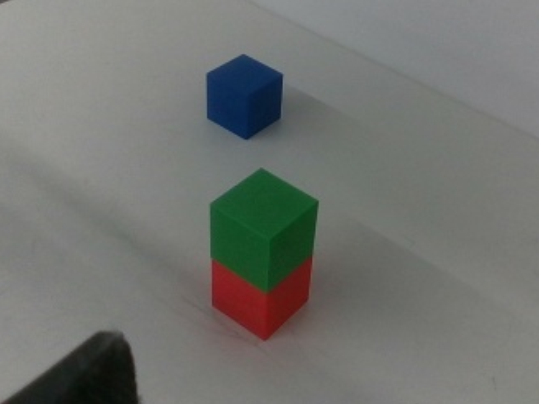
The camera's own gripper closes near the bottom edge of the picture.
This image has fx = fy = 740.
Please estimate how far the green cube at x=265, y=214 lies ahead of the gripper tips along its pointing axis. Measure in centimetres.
33.6
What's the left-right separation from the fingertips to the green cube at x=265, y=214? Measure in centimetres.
4.4 to the left
